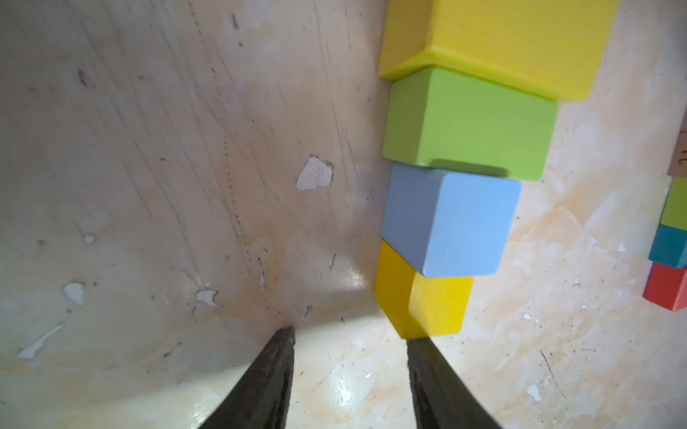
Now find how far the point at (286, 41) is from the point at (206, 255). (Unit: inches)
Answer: Around 2.7 in, point to point.
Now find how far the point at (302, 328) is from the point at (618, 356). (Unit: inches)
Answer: Around 10.0 in, point to point.
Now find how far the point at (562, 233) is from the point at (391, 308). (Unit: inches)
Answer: Around 4.4 in, point to point.
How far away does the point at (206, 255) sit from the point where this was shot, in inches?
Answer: 3.1 in from the camera.
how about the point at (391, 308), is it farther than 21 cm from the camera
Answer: No
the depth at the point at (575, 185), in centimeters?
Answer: 12.4 cm.
